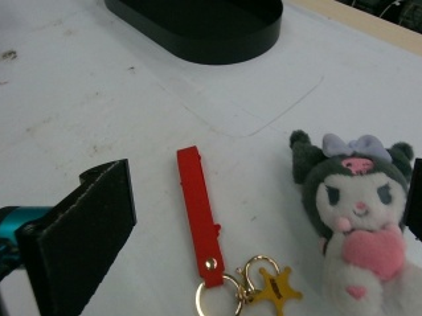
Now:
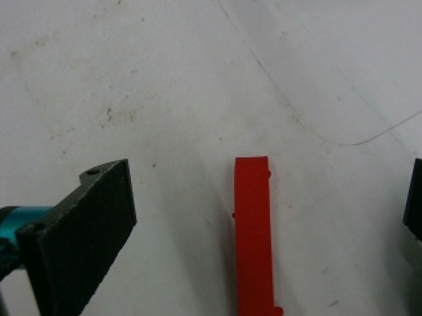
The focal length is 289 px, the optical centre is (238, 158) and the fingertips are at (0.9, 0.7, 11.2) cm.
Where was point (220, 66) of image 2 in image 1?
[163, 113]
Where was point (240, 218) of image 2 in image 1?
[185, 184]
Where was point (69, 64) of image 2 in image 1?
[66, 128]
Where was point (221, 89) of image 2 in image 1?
[165, 124]
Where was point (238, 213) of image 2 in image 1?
[184, 182]
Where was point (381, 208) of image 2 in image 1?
[271, 163]
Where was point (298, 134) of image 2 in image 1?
[215, 136]
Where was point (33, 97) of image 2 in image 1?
[43, 149]
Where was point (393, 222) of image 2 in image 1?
[280, 169]
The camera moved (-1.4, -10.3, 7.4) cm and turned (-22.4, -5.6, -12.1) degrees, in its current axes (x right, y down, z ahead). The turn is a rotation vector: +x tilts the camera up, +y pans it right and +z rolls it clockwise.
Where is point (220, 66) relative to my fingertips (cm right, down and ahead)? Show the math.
Same point in image 1: (163, 113)
Lens distortion: small
Without the rotation = (163, 113) rotated by (22.4, 5.6, 12.1) degrees = (209, -29)
Disparity in y = -29 - 66 = -95 px
Pixels from centre = -29 - 158 = -187 px
Depth = (focal length * move down - pixels from centre * move ahead) / disparity = (289 * (-10.3) - (-187) * 7.4) / (-95) = (-2976.7 - (-1383.8)) / (-95) = -1592.9 / (-95) = 16.8 cm
Right of the camera = (x - centre x) * depth / focal length = (220 - 238) * 16.8 / 289 = -1.0 cm
Down from the camera = (y - centre y) * depth / focal length = (66 - 158) * 16.8 / 289 = -5.3 cm
Offset = (right, down, depth) - fingertips = (-1.0, -5.3, 16.8) - (0.9, 0.7, 11.2) = (-1.9, -6.0, 5.6) cm
Is that point where the fingertips would close? no
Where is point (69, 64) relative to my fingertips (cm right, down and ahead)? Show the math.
Same point in image 1: (66, 128)
Lens distortion: small
Without the rotation = (66, 128) rotated by (22.4, 5.6, 12.1) degrees = (103, -30)
Disparity in y = -30 - 64 = -94 px
Pixels from centre = -30 - 158 = -188 px
Depth = (focal length * move down - pixels from centre * move ahead) / disparity = (289 * (-10.3) - (-188) * 7.4) / (-94) = (-2976.7 - (-1391.2)) / (-94) = -1585.5 / (-94) = 16.9 cm
Right of the camera ~ -10.0 cm
Down from the camera ~ -5.6 cm
Offset = (right, down, depth) - fingertips = (-10.0, -5.6, 16.9) - (0.9, 0.7, 11.2) = (-10.9, -6.3, 5.7) cm
Is that point where the fingertips would close? no
